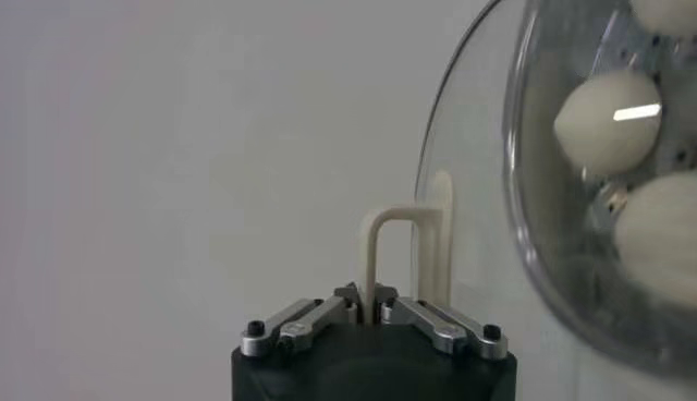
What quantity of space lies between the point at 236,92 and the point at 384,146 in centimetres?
24.2

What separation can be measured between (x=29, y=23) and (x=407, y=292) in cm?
72.9

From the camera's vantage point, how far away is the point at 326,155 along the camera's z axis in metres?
0.54

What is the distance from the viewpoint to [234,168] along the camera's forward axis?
551mm

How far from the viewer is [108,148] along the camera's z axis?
0.56 metres

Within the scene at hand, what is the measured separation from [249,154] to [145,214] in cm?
19.6

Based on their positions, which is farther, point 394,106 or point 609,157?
point 394,106

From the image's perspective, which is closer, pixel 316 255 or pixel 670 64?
pixel 670 64

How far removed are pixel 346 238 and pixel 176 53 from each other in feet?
1.28

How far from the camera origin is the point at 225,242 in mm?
555

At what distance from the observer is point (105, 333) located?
572 mm

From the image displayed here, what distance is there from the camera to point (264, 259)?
0.55m

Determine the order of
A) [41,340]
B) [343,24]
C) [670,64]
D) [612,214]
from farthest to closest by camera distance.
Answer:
1. [41,340]
2. [343,24]
3. [612,214]
4. [670,64]

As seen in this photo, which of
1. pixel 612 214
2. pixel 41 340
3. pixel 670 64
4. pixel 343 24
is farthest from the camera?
pixel 41 340

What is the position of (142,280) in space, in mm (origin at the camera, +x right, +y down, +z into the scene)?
(-333, 125, 569)

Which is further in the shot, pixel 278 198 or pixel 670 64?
pixel 278 198

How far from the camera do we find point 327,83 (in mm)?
539

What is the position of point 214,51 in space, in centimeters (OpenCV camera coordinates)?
(-21.0, -23.1, 55.0)

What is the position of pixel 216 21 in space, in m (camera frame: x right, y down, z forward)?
(-0.206, -0.278, 0.547)

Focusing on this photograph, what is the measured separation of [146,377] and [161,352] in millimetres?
50

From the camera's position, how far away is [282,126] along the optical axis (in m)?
0.55

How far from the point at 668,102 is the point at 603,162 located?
0.172 ft

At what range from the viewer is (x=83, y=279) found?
572 millimetres
